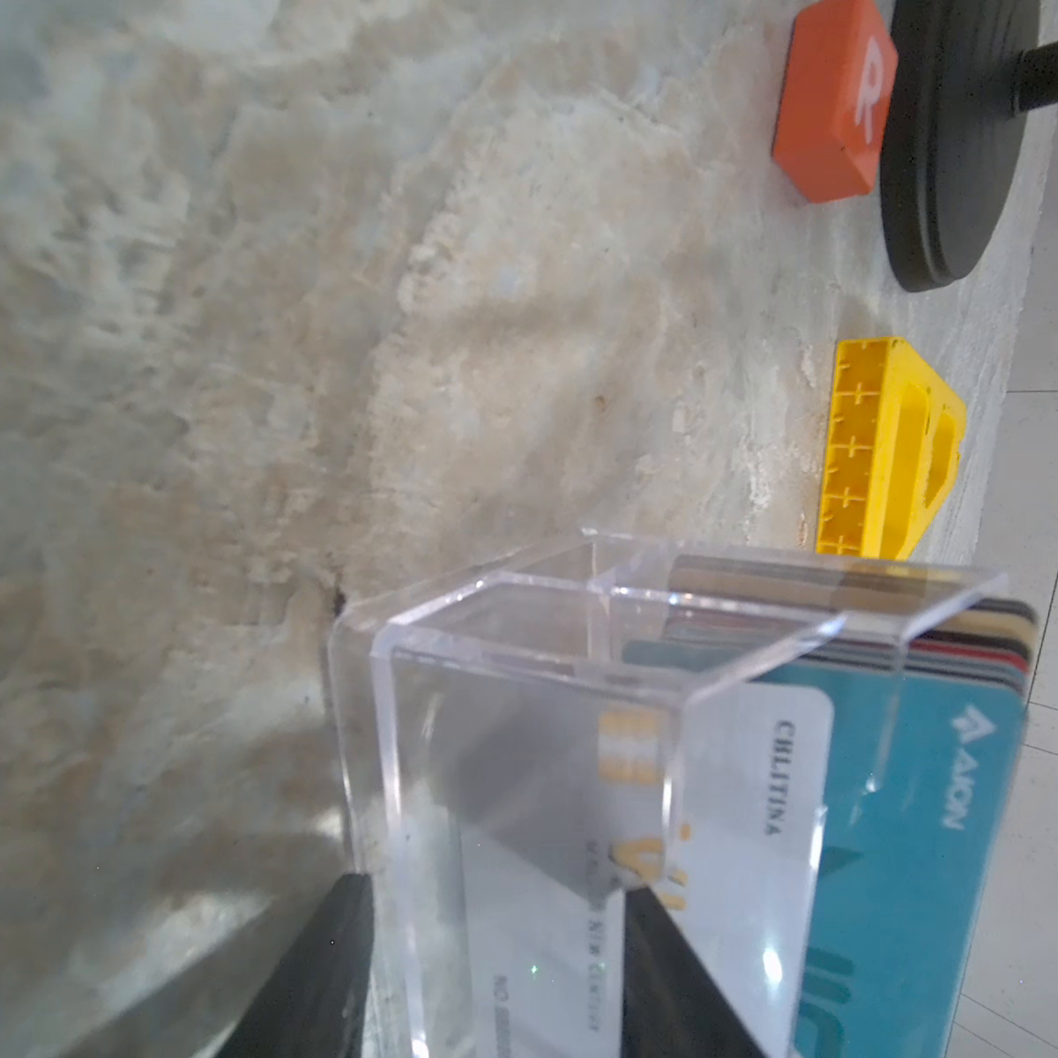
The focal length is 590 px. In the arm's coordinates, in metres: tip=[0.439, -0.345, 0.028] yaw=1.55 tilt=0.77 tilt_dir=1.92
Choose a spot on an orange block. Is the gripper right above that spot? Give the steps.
Orange block: at (839, 75)
Spot straight below the gripper: (425, 852)
Gap right in the image: about 0.122 m
Gap up in the image: about 0.148 m
Image right, in the arm's axes = (cos(yaw), sin(yaw)) = (cos(1.55), sin(1.55)) = (0.021, 1.000)
Image up, in the arm's axes = (-sin(yaw), cos(yaw)) = (-1.000, 0.021)
Move = gap right * image right + gap up * image up = 0.122 * (0.021, 1.000) + 0.148 * (-1.000, 0.021) = (-0.145, 0.125) m
New position = tip + move = (0.439, -0.345) + (-0.145, 0.125) = (0.294, -0.220) m
Distance to move = sqrt((-0.145)^2 + 0.125^2) = 0.191 m
Lined up (within 0.02 m)? 0.191 >= 0.02, so no
